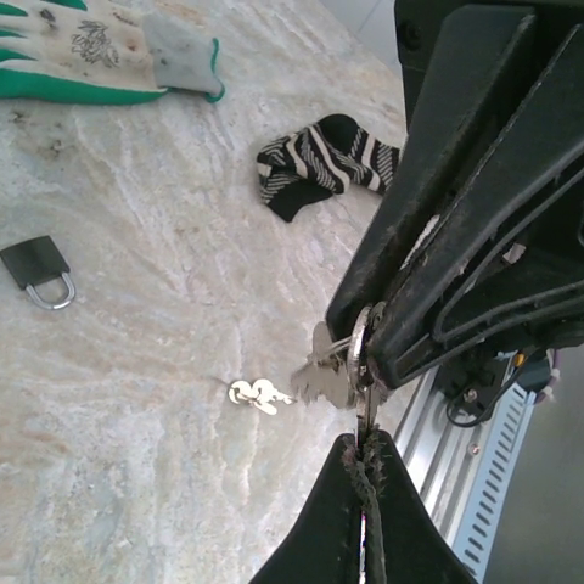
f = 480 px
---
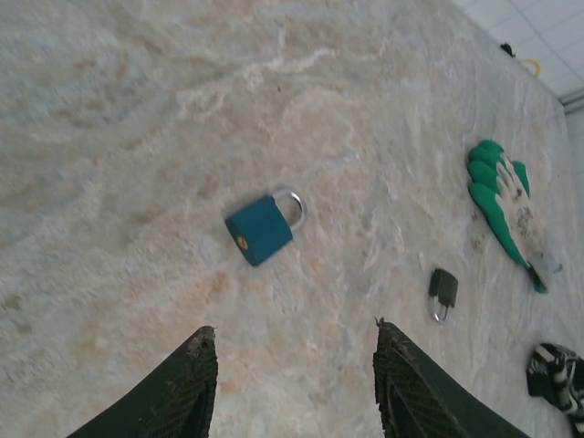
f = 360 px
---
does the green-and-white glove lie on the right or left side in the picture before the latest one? left
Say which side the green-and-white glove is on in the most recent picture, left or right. right
